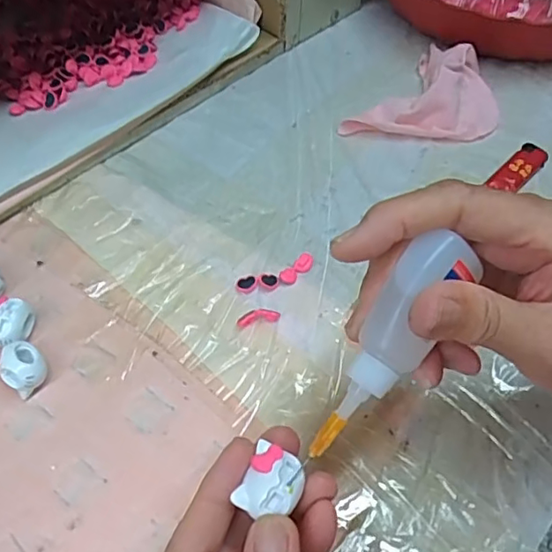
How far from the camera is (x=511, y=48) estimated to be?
17.97 inches

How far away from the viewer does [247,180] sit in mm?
386

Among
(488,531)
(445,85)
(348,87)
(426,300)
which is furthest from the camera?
(348,87)

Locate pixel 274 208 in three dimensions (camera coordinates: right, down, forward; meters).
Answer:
(-0.001, -0.044, 0.368)

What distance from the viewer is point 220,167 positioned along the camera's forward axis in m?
0.391

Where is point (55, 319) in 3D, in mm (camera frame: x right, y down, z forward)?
(-122, 24, 316)

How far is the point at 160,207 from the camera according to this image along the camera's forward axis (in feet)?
1.191

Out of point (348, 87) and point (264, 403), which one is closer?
point (264, 403)

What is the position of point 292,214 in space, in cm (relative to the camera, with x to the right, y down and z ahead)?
(1.0, -3.9, 36.5)

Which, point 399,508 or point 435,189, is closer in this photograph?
point 435,189

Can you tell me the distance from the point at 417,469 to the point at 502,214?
13.9cm

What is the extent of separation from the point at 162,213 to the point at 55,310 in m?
0.088

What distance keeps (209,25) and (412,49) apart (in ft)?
0.571

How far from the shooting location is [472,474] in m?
0.272

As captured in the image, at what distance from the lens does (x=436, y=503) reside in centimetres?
26.3

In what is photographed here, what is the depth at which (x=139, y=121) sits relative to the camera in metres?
0.400

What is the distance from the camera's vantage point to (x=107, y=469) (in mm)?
267

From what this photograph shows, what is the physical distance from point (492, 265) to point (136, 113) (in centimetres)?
28.0

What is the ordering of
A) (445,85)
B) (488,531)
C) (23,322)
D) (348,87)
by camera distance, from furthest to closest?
(348,87)
(445,85)
(23,322)
(488,531)

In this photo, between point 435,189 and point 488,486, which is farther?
point 488,486

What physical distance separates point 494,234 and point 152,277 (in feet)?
0.663

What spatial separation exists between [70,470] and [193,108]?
0.270 metres

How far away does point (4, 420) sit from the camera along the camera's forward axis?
28.1 centimetres
